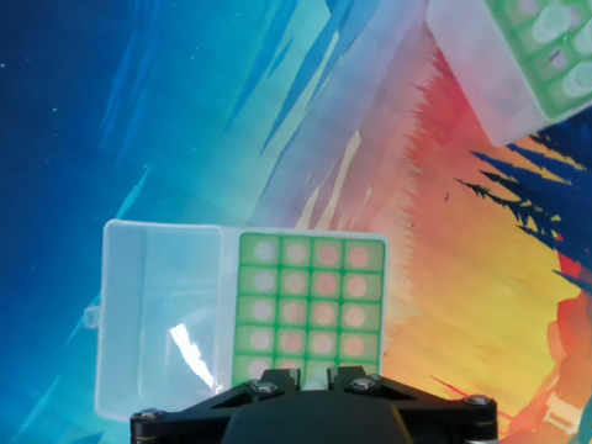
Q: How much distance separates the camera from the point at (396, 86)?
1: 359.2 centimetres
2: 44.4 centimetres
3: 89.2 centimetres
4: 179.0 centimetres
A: 2
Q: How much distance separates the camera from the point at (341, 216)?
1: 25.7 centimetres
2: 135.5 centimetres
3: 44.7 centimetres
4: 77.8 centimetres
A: 3
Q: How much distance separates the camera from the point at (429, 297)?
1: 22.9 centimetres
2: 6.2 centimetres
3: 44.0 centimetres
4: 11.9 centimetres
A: 3
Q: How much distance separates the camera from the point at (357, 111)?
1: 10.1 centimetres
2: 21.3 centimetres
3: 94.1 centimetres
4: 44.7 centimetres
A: 4
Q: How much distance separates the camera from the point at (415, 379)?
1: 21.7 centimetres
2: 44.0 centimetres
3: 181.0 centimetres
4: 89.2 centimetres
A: 2
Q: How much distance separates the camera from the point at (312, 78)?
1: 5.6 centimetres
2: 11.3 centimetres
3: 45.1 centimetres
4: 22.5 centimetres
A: 3
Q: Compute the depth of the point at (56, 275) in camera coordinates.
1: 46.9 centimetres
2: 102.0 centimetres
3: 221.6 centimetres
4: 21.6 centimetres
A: 1
